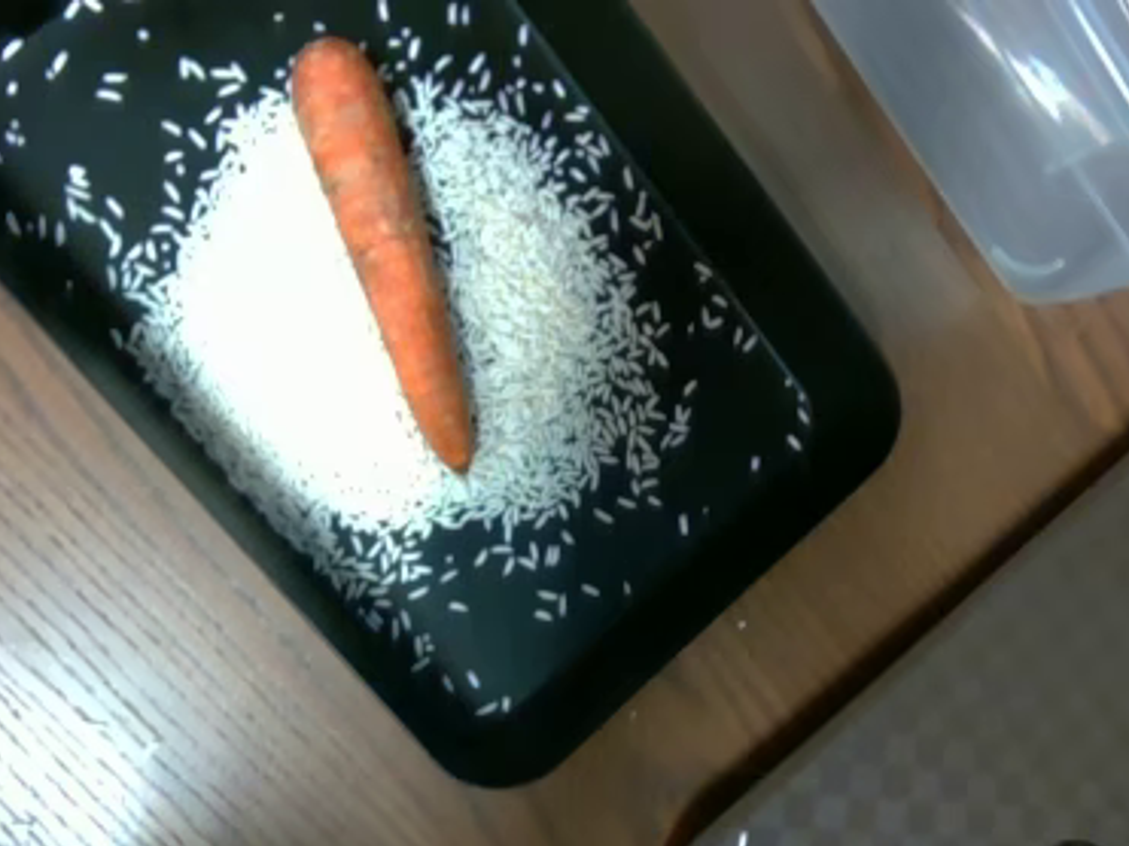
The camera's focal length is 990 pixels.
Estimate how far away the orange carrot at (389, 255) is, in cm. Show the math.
Real size ≈ 2.3 cm
Endpoints: (356, 268), (430, 240)
Apparent size = √((430 − 356)² + (268 − 240)²) = 79 px
Depth = focal length × real size / apparent size = 990 × 2.3 / 79 = 28.8 cm
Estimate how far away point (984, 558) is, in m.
0.37
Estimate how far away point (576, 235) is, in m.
0.32
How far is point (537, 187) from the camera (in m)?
0.32
